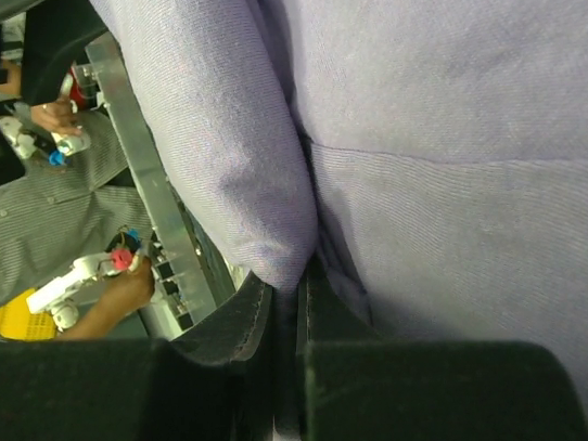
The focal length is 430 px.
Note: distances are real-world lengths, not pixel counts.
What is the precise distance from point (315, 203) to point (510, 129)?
0.067 metres

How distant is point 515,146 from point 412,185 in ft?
0.093

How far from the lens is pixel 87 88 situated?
0.922 metres

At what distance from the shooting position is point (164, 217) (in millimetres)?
608

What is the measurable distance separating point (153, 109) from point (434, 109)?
8.1cm

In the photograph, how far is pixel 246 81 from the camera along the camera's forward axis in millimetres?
113

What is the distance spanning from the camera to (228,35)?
0.111 meters

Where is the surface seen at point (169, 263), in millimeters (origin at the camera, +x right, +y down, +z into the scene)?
(-237, 83, 825)

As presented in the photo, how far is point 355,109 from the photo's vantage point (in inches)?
4.06

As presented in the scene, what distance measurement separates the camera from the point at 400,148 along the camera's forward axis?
9.5 cm

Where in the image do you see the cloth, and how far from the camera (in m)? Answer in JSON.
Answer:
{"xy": [232, 142], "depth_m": 0.112}

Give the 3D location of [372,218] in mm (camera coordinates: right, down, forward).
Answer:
(21, -1, 114)

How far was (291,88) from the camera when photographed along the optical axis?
128mm

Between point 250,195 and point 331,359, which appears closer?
point 331,359

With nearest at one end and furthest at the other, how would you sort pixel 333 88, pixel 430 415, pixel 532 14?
pixel 430 415 → pixel 532 14 → pixel 333 88

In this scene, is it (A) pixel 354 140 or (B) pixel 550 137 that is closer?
(B) pixel 550 137

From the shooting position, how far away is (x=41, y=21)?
0.214 m
